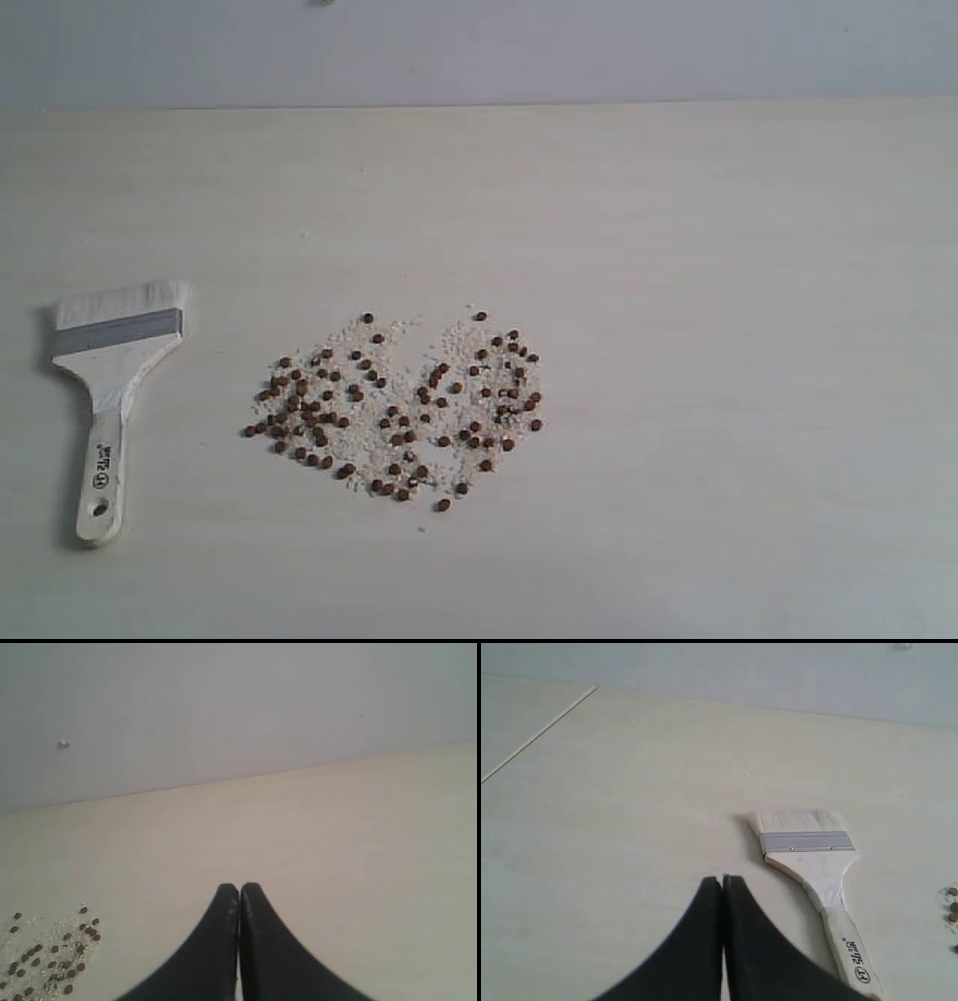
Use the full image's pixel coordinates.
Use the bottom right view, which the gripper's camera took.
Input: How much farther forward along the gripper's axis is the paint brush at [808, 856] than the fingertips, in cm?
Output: 23.2
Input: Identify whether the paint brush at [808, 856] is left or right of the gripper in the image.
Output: right
